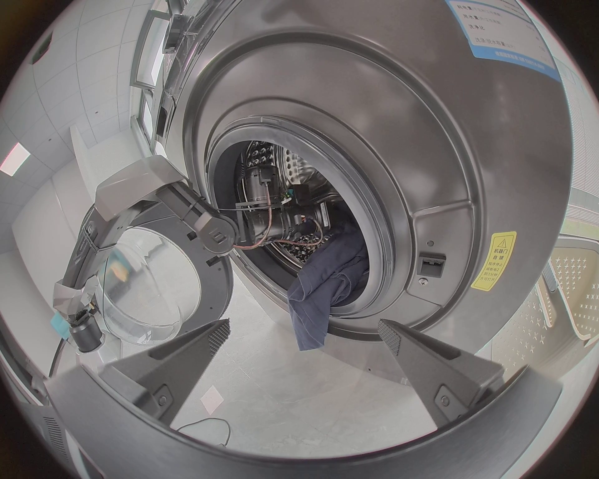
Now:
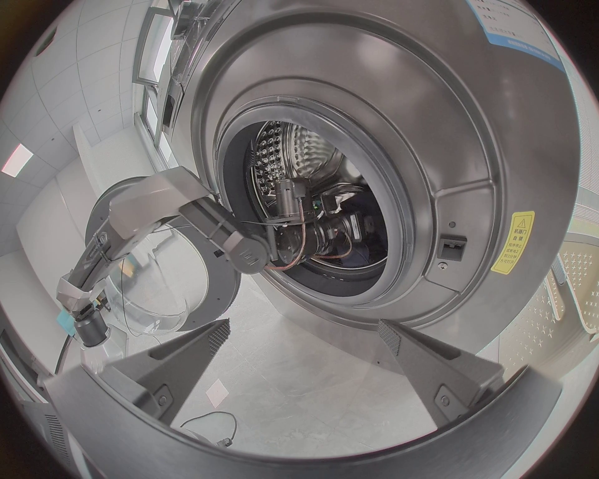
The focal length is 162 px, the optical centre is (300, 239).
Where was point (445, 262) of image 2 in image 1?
[425, 278]
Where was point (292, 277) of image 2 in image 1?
[283, 287]
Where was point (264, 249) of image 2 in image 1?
moved
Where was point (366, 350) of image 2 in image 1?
[357, 357]
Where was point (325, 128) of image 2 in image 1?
[305, 150]
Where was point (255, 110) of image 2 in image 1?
[240, 129]
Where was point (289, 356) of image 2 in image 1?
[282, 363]
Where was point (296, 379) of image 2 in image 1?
[289, 386]
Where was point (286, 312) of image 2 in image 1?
[279, 320]
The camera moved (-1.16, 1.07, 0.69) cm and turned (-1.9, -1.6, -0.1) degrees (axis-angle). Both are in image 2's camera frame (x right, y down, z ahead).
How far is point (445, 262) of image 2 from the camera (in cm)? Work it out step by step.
In image 1: (425, 278)
Lens distortion: too large to triangulate
Estimated depth ≈ 11.2 cm
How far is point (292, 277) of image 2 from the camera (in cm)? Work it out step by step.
In image 1: (283, 287)
Lens distortion: small
Without the rotation = (283, 287) rotated by (1.9, 1.6, 0.1) degrees = (288, 281)
Disparity in x = 288 − 292 = -4 px, too small to triangulate
Estimated depth ≈ 35.2 cm
